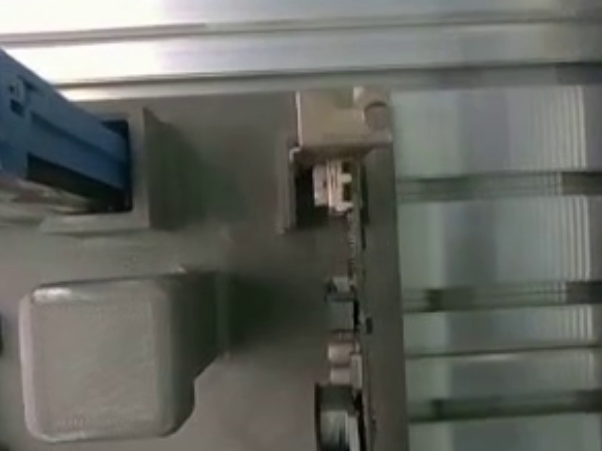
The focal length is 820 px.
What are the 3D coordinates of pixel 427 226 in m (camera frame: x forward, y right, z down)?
(0.292, 0.046, 0.001)

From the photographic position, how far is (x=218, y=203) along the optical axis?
288mm

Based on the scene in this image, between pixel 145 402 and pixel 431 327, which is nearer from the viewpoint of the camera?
pixel 145 402

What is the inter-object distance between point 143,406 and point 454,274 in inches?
6.63

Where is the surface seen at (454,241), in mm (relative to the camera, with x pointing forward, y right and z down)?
(291, 55, 6)

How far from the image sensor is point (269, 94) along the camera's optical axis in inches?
11.43

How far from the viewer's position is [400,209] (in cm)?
29.3

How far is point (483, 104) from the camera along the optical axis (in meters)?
0.293

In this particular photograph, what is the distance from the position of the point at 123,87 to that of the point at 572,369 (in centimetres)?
19.1

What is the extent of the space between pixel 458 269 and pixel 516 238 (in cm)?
2.4

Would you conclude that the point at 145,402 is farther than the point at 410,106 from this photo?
No

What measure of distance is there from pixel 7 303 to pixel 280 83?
0.122 meters

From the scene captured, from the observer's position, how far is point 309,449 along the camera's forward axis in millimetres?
284

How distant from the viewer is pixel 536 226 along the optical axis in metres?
0.290

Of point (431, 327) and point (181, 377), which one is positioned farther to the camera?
point (431, 327)

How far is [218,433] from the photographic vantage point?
11.21 inches

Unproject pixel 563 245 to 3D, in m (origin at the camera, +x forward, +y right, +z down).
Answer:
(0.290, 0.095, 0.007)

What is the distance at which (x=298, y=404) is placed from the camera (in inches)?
11.22

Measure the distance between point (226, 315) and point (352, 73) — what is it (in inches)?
3.82

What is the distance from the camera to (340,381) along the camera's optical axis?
8.55 inches
